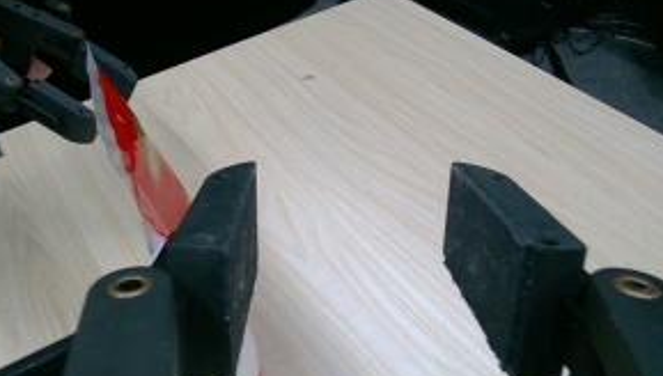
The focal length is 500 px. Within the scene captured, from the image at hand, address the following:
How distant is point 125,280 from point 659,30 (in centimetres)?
195.9

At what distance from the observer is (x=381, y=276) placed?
0.38 m

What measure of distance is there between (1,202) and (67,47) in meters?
0.20

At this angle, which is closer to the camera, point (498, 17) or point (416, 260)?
point (416, 260)

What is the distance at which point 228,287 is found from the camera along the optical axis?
0.07m

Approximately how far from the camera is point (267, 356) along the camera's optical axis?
13.10 inches

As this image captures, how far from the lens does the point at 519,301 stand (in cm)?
7.4

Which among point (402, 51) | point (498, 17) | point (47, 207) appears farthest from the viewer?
point (498, 17)

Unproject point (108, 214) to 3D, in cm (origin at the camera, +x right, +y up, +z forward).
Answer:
(-18.6, -2.2, 40.9)

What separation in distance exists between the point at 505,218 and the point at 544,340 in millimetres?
19

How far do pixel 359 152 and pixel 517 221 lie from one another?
1.276ft

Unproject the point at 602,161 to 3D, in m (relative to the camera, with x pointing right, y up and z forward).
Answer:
(0.248, 0.024, 0.464)

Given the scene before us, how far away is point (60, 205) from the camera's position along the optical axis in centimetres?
41.5

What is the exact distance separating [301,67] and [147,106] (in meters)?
0.17

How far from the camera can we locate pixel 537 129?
49.2 centimetres

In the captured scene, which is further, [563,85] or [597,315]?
[563,85]

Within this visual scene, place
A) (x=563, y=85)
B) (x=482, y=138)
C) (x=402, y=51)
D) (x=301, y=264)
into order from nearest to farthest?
(x=301, y=264) → (x=482, y=138) → (x=563, y=85) → (x=402, y=51)

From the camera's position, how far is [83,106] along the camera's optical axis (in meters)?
0.27

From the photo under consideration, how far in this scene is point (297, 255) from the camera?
0.39 meters

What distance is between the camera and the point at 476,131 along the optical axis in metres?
0.49

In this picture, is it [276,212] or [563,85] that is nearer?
[276,212]

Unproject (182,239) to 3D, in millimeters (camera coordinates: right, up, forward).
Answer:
(-21, -7, 71)

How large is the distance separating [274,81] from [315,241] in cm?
21.8
